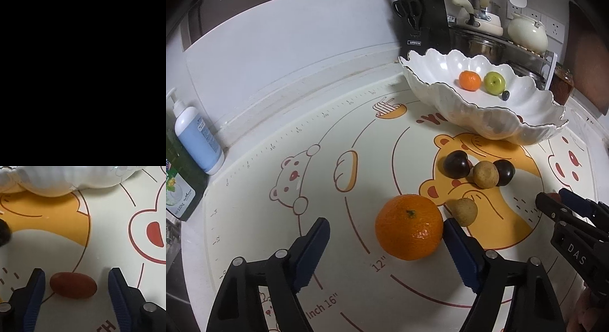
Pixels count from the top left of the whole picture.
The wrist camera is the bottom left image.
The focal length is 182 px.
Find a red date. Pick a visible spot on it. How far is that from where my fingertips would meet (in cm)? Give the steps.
Where the fingertips would meet: at (77, 275), depth ≈ 12.9 cm
Red date: at (74, 285), depth ≈ 11.3 cm
Forward = object depth - fingertip depth = 11.3 - 12.9 = -1.6 cm
Right of the fingertips ≈ -0.2 cm
Down from the fingertips ≈ 0.2 cm
Distance = sqrt(forward^2 + right^2 + down^2) = sqrt((-1.6)^2 + (-0.2)^2 + 0.2^2) = 1.6 cm
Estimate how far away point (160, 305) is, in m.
0.113
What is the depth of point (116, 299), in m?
0.095
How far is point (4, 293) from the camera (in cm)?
12.0
